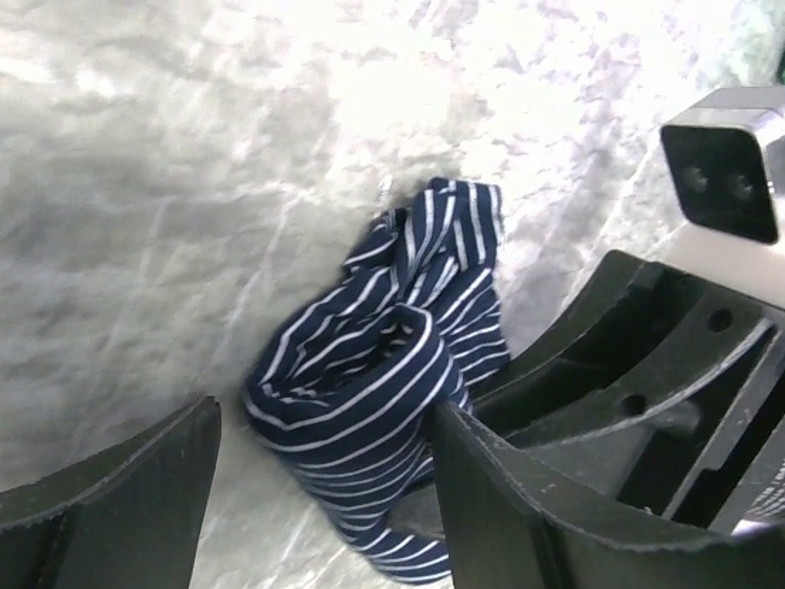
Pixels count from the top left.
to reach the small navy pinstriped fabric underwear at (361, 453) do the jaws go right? Yep
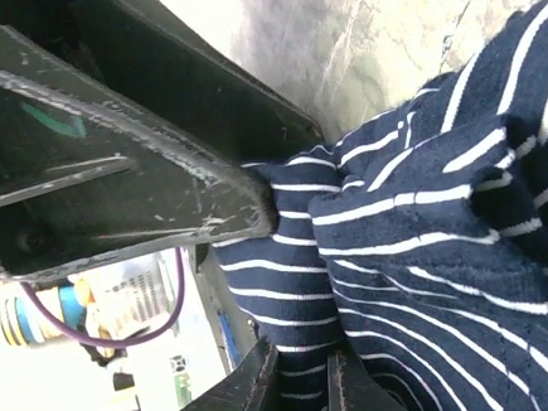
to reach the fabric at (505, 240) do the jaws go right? Yep
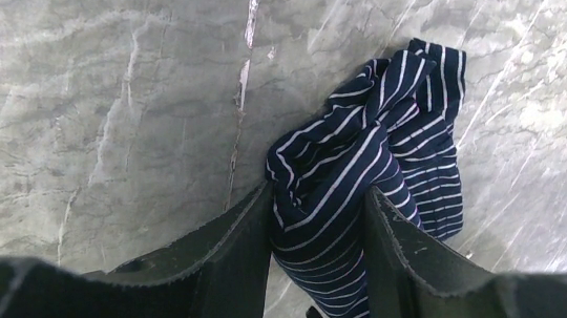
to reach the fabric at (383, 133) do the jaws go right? Yep
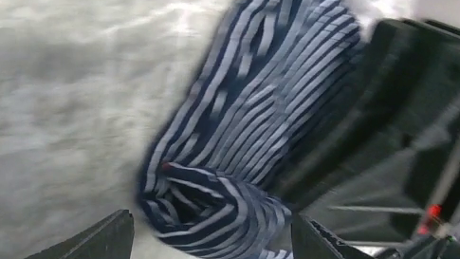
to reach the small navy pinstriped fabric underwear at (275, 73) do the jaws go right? Yep
